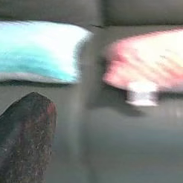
Quick one: depth of the spot at (0, 76)? Use m.
0.704
Report the point-to-point distance between the spot at (0, 76) and the spot at (91, 141). Use m.
0.256
Could you check which is nearer to the camera, the spot at (86, 158) or the spot at (16, 160)?
spot at (16, 160)
Can you tell how far the spot at (47, 68) is from the camera? Use m.
0.690
Where along the depth axis is the spot at (91, 141), counting from the camera? Use m.
0.660
